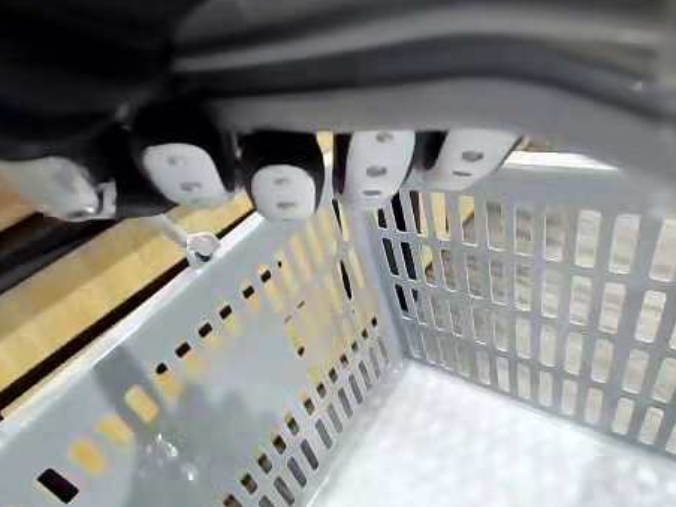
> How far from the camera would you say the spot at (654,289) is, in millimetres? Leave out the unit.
227
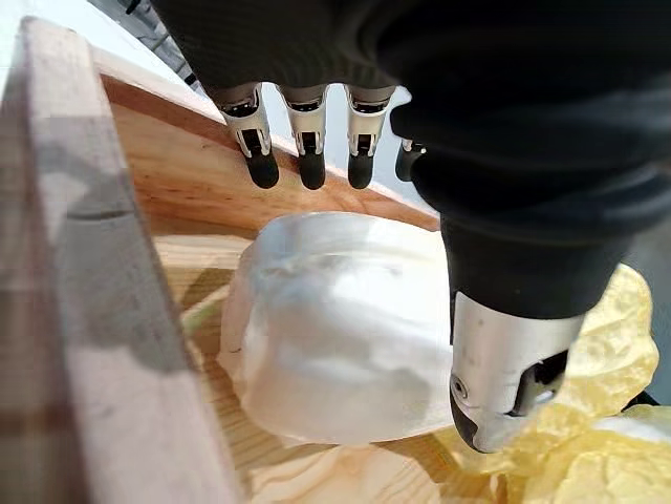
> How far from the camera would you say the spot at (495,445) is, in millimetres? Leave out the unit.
88
